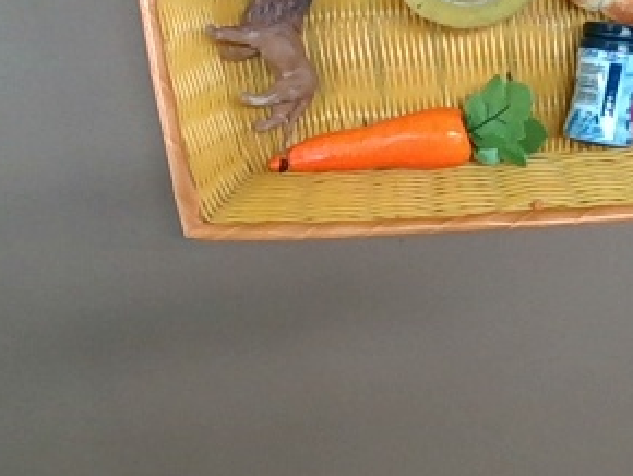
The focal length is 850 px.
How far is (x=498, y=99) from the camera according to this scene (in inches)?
21.99

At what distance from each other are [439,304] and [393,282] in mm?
38

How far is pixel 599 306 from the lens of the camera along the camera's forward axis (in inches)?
24.00

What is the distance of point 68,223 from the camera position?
0.649m

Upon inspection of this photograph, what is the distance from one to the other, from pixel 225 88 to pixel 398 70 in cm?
12.2

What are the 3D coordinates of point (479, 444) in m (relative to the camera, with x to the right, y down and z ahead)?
(0.126, 0.159, 0.645)

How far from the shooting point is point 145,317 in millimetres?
658

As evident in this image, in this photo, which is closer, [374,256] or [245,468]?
[374,256]

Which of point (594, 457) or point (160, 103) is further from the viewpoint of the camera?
point (594, 457)

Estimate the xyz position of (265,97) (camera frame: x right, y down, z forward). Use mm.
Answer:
(-34, -96, 580)

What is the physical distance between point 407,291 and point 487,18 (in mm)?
208

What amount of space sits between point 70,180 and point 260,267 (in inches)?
6.11

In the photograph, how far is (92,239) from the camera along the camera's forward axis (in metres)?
0.649

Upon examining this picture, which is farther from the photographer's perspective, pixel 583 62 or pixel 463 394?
pixel 463 394

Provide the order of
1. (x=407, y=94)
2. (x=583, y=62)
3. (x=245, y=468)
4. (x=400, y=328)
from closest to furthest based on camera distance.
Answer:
(x=583, y=62), (x=407, y=94), (x=400, y=328), (x=245, y=468)

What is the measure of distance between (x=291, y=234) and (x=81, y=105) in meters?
0.192

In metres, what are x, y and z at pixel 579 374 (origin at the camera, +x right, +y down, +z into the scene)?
(0.198, 0.102, 0.623)

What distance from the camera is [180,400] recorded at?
2.196 ft

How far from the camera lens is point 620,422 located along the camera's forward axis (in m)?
0.627

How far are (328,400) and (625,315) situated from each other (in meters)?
0.232

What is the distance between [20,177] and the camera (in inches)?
25.43

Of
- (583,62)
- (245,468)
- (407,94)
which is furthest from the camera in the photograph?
(245,468)

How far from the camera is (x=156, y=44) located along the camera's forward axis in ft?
1.775
